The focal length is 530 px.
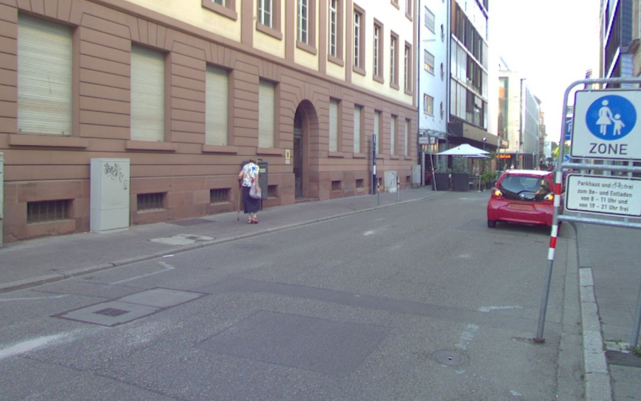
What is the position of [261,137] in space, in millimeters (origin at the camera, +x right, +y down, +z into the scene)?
(-1906, -1981, 16980)

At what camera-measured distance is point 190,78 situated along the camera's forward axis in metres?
13.4

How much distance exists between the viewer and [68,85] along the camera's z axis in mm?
10249

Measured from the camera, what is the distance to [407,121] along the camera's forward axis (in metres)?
32.3

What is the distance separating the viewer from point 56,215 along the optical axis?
10.1 metres

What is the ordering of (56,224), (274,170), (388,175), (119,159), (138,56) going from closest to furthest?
(56,224), (119,159), (138,56), (274,170), (388,175)

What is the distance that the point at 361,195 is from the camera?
24.6m

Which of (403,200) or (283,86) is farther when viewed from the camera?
(403,200)

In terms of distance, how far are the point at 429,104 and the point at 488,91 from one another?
1016 inches

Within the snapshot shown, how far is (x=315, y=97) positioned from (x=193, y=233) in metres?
10.0

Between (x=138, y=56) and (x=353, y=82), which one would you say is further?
(x=353, y=82)

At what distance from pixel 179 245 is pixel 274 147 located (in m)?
8.34

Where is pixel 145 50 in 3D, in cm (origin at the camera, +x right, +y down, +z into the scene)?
(-409, -341, 1212)

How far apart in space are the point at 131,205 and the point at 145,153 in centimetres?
123

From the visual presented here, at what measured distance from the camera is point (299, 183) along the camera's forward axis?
20.6m

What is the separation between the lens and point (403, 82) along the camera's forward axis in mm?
30849

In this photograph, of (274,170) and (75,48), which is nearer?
(75,48)

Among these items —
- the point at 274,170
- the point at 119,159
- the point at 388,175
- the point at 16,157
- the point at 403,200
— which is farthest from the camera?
the point at 388,175

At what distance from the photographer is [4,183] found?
8.82 metres

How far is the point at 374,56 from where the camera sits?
27.0m

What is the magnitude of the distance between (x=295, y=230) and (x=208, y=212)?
284 centimetres

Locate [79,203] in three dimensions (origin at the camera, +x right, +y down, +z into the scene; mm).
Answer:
(-4756, 57, 10345)

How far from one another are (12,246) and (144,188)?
3.41 meters
